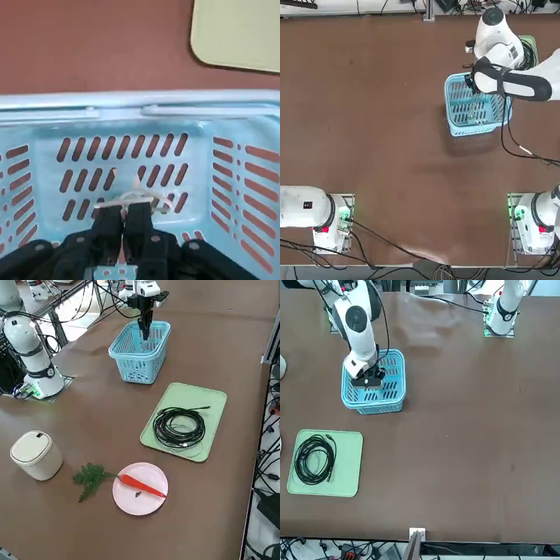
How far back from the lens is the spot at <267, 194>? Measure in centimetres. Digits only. 22.4
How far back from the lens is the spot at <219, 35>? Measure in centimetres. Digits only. 32.5
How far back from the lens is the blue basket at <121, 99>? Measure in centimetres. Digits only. 15.5
